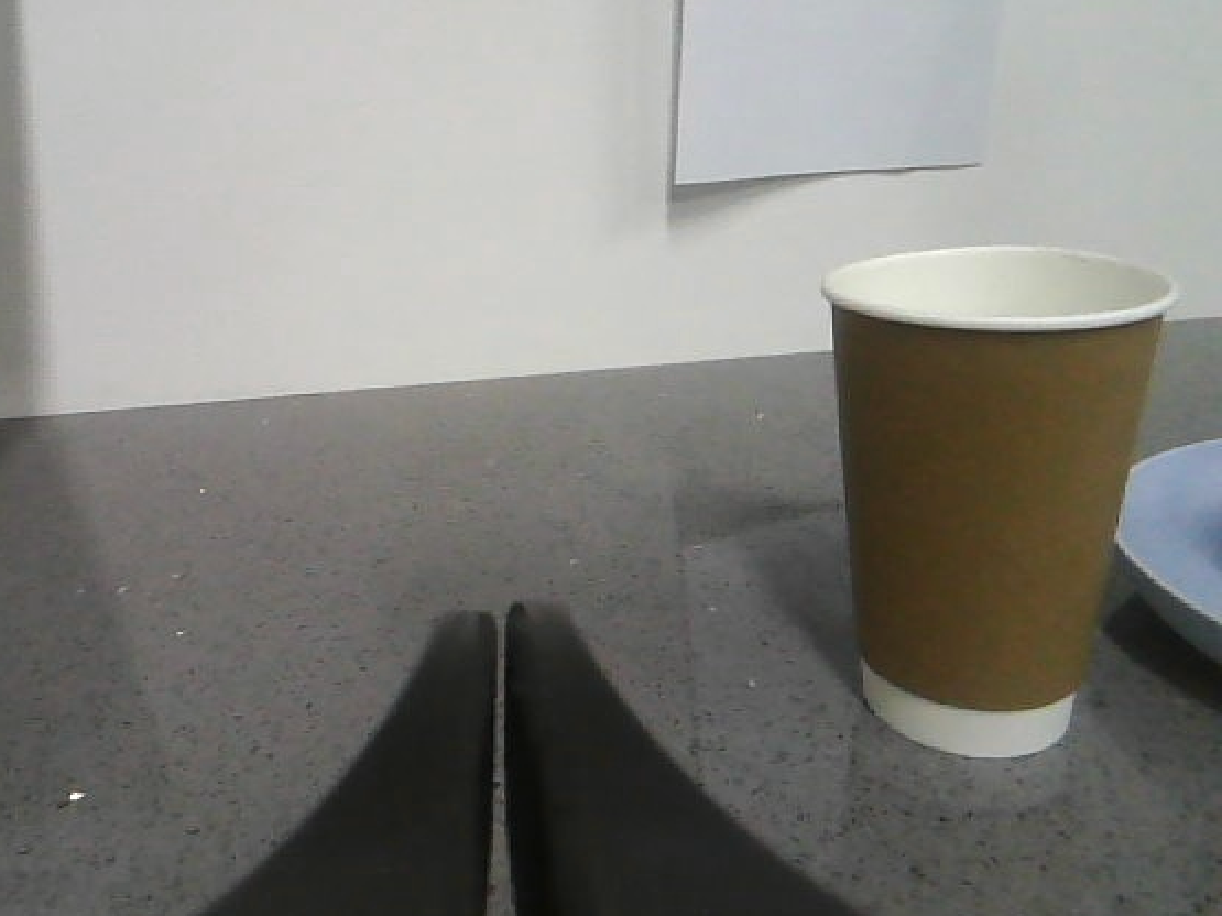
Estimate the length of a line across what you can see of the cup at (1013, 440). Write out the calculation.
Actual size ≈ 14.9 cm
Edges: (995, 247), (1043, 747)
Size in pixels = sqrt((1043 - 995)^2 + (747 - 247)^2) = 502 px
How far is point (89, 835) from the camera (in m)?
0.29
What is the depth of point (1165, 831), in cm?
27.1
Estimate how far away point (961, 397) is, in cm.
27.8
